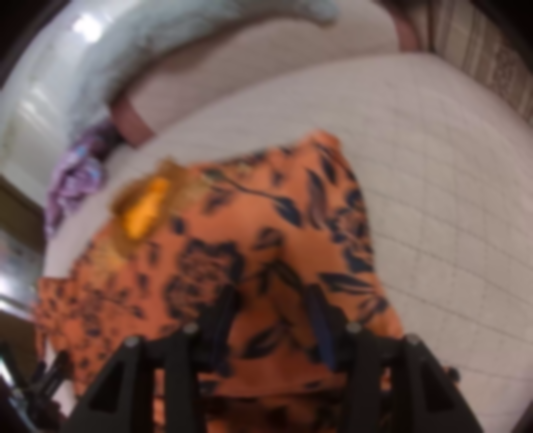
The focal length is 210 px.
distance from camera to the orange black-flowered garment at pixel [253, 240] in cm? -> 12.9 cm
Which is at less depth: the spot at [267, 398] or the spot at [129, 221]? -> the spot at [267, 398]
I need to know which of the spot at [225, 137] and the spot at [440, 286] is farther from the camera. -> the spot at [225, 137]
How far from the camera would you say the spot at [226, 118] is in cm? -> 26.7 cm
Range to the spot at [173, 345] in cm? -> 6.4 cm
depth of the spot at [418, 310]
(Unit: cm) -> 10.2 cm
